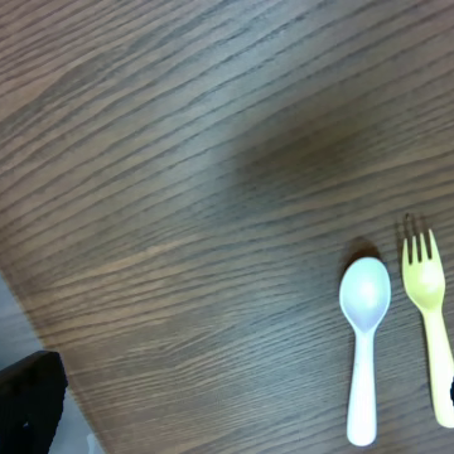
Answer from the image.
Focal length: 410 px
Operator: To place the yellow fork @ [423, 270] at the horizontal centre of the image, should we move it left or right?
Robot: left
Operator: Does the white spoon @ [366, 279] have to shift right or left so it's in the horizontal middle of the photo?
Robot: left
